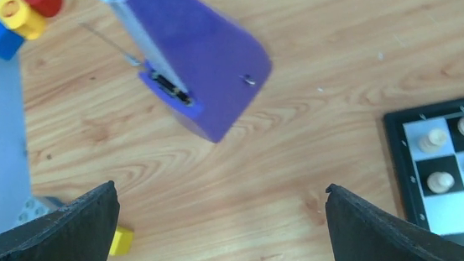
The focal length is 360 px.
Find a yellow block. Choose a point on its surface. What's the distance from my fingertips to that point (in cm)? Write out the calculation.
Where the fingertips would meet: pixel (222, 193), depth ≈ 14.9 cm
Yellow block: pixel (15, 13), depth ≈ 46.3 cm
Ahead = object depth − fingertip depth = 46.3 − 14.9 = 31.4 cm
Right of the fingertips ≈ -26.9 cm
Down from the fingertips ≈ -19.4 cm
Distance = √(ahead² + right² + down²) = √(31.4² + (-26.9)² + (-19.4)²) = 45.7 cm
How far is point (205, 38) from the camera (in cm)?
27.7
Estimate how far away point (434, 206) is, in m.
0.298
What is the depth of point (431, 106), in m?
0.312
